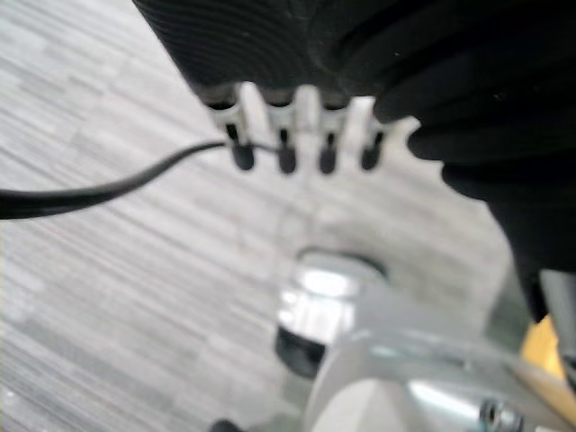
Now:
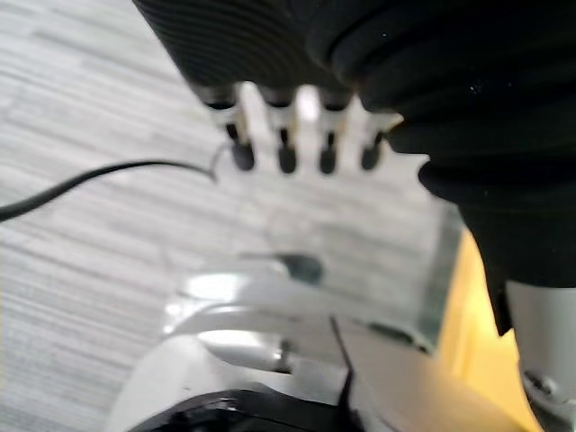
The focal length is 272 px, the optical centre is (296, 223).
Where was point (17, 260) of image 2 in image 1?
[111, 221]
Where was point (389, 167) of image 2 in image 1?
hidden
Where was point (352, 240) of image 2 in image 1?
[423, 248]
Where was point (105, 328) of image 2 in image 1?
[182, 294]
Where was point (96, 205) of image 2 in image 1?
[184, 180]
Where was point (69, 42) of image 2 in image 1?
hidden
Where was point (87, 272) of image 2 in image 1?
[171, 241]
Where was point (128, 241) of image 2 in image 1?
[209, 218]
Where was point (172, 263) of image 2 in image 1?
[246, 244]
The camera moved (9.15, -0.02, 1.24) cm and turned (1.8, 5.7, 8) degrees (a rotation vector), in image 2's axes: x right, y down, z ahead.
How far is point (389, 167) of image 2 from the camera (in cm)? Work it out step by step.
In image 1: hidden, so can't triangulate
Estimated depth ≈ 60.0 cm
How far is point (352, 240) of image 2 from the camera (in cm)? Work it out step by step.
In image 1: (423, 248)
Lens distortion: small
With the camera's turn undone = (423, 248) rotated by (-1.8, -5.7, -8) degrees = (394, 240)
Shift in x = 394 − 352 = 42 px
Pixels from centre = 394 − 296 = 98 px
Depth = (focal length × move right − pixels from centre × move ahead) ÷ shift = (272 × 9.15 − 98 × 1.24) ÷ 42 = (2488.8 − 121.52) ÷ 42 = 2367.28 ÷ 42 = 56.4 cm
